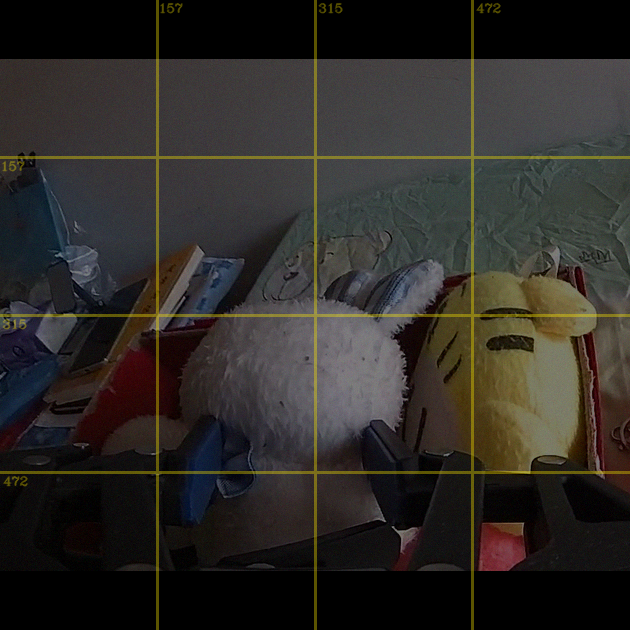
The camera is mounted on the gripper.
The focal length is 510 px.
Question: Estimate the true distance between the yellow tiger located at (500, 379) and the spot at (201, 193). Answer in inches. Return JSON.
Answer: {"estimate_in": 27.3}

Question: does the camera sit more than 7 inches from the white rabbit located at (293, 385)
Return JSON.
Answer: {"estimate": false}

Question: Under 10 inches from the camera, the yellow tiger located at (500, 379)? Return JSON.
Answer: {"estimate": true}

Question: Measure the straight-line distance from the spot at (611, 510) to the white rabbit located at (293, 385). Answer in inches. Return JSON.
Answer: {"estimate_in": 3.2}

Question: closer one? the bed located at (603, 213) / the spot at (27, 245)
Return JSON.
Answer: {"estimate": "bed located at (603, 213)"}

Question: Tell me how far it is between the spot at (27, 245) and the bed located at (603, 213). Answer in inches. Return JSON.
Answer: {"estimate_in": 36.3}

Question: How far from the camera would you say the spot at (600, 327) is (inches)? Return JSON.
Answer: {"estimate_in": 13.5}

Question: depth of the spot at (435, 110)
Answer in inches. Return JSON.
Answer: {"estimate_in": 23.3}

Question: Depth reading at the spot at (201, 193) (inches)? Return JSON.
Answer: {"estimate_in": 30.5}

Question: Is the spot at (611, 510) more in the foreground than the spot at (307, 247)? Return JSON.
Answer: {"estimate": true}

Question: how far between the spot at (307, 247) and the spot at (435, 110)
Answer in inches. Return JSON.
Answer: {"estimate_in": 9.3}

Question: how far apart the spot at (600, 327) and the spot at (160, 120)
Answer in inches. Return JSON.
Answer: {"estimate_in": 25.4}

